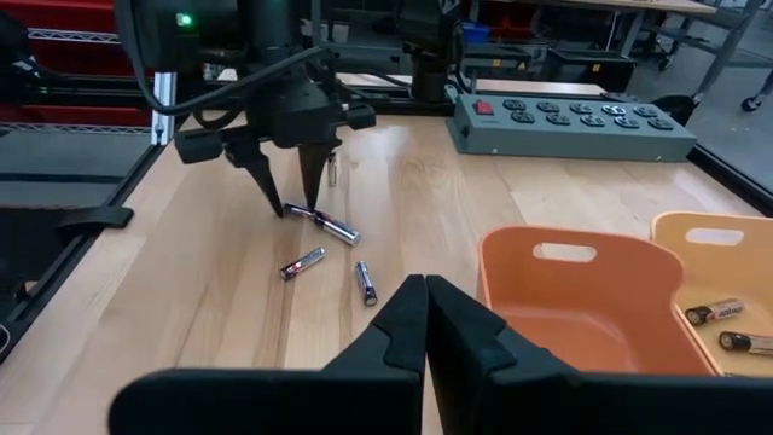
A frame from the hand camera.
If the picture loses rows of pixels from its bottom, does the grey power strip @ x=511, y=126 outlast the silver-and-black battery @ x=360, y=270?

yes

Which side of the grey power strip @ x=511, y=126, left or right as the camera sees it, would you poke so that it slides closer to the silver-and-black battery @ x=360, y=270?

right

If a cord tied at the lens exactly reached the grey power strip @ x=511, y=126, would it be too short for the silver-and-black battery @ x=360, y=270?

no

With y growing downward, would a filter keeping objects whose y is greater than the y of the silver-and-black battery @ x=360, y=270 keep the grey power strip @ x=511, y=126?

no

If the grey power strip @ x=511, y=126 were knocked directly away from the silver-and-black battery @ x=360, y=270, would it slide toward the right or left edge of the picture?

right

